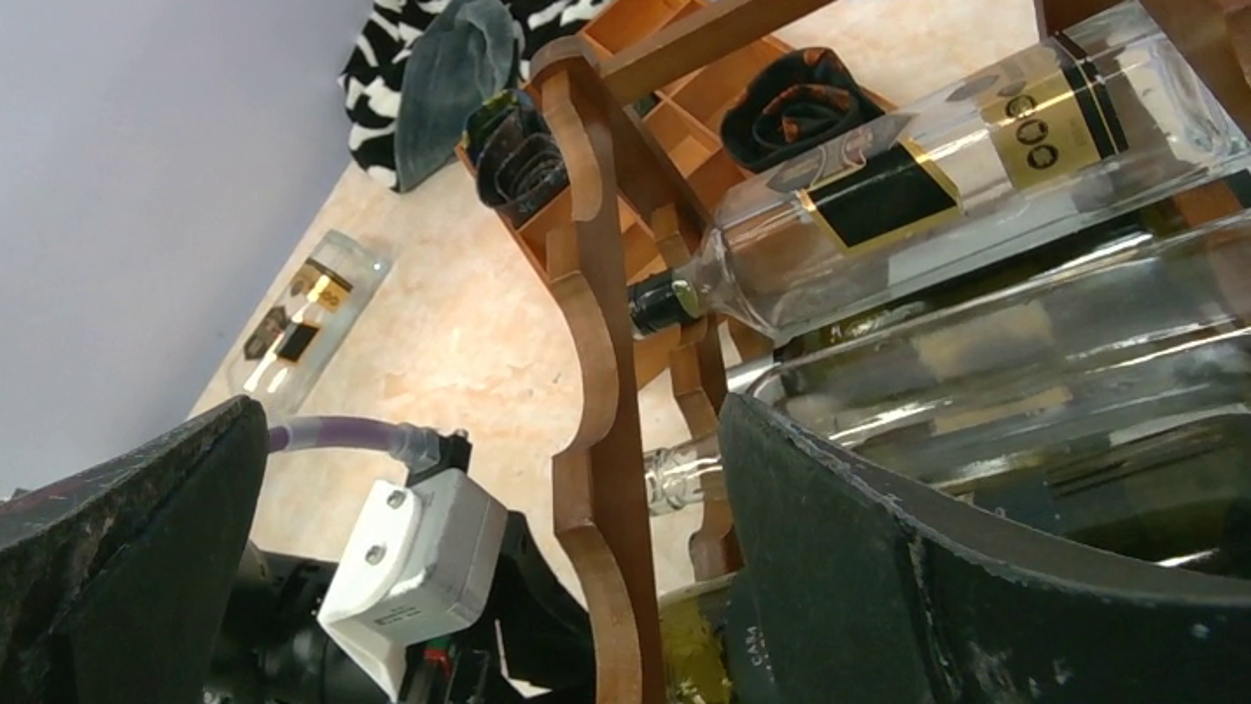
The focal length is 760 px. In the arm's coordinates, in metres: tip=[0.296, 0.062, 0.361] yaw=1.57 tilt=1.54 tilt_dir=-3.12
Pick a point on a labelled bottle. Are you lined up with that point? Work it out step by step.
Labelled bottle: at (1071, 133)
Spot straight below the gripper: (886, 700)
Offset right in the image ≈ 0.147 m
Offset up in the image ≈ 0.142 m
Image right, in the arm's axes = (cos(yaw), sin(yaw)) = (cos(1.57), sin(1.57)) = (0.001, 1.000)
Image up, in the arm's axes = (-sin(yaw), cos(yaw)) = (-1.000, 0.001)
Move = offset right · image right + offset up · image up = 0.147 · (0.001, 1.000) + 0.142 · (-1.000, 0.001) = (-0.142, 0.147) m
Target = tip + move = (0.296, 0.062) + (-0.142, 0.147) = (0.154, 0.209) m
Length of the move = √((-0.142)² + 0.147²) = 0.204 m
Lined up (within 0.02 m)? 0.204 ≥ 0.02, so no
